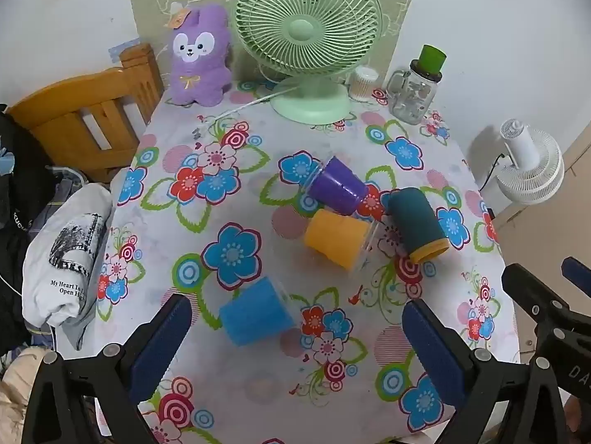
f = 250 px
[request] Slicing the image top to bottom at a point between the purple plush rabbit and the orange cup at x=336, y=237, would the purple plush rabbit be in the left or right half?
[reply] Left
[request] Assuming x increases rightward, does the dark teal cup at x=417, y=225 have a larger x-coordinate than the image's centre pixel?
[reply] Yes
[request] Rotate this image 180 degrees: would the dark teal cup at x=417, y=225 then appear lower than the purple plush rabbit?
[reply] No
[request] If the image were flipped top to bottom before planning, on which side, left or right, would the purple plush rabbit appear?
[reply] Left
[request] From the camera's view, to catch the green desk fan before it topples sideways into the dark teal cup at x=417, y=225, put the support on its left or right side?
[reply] Right
